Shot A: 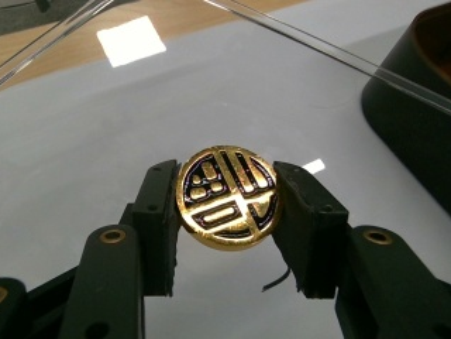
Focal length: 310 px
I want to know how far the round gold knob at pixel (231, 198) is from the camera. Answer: 3.6 inches
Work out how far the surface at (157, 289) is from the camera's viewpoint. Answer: 2.9 inches
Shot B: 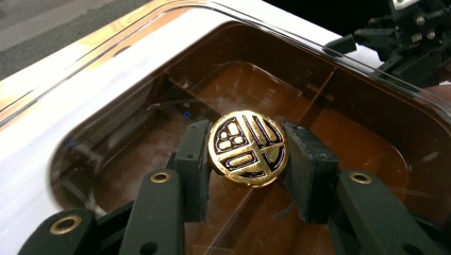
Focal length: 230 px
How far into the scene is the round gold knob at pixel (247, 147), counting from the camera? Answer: 3.6 inches
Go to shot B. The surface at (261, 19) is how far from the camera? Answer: 15.2 inches
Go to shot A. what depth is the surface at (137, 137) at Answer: 8.2 inches
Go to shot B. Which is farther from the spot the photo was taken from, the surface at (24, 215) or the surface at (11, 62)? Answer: the surface at (11, 62)
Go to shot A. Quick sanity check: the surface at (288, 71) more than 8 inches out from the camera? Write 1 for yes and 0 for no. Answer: 1
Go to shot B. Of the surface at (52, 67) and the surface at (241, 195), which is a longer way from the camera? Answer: the surface at (52, 67)
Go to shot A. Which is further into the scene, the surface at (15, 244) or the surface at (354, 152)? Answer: the surface at (354, 152)
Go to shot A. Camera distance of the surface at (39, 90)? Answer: 8.5 inches
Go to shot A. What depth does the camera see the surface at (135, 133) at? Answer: 8.2 inches
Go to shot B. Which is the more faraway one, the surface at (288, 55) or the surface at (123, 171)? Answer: the surface at (288, 55)
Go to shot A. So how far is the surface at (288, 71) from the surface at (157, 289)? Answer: 8.8 inches
